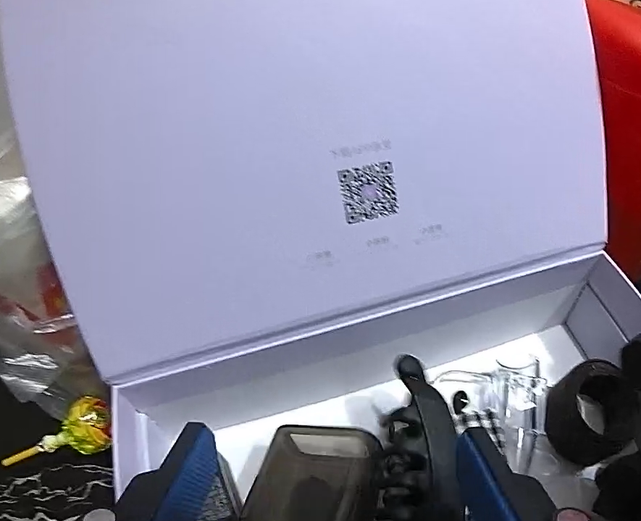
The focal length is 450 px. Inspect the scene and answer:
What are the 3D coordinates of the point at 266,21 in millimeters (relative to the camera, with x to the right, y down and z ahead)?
(-17, -77, 127)

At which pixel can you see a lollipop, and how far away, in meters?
[78,435], 0.176 meters

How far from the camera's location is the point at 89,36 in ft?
0.39

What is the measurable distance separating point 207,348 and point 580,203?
0.16 m

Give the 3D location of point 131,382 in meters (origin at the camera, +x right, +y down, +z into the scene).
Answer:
(-0.072, 0.044, 0.152)

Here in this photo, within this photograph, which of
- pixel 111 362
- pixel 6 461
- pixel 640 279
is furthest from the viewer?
pixel 640 279

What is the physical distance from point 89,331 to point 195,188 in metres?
0.07

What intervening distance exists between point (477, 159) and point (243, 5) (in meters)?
0.10

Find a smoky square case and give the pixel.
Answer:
(311, 491)

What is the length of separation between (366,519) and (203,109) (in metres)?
0.15

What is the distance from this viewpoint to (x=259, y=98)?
134 mm

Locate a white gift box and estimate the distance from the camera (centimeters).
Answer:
[237, 127], 13.5 centimeters

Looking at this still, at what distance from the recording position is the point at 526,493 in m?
0.08

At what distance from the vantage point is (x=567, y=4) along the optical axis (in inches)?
5.50

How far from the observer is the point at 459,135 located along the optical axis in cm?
14.8

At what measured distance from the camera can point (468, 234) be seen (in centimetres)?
16.0

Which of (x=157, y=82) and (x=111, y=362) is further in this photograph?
(x=111, y=362)

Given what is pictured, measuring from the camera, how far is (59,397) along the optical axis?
182 millimetres

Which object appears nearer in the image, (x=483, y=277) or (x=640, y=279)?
(x=483, y=277)

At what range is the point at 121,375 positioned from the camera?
15.1 cm
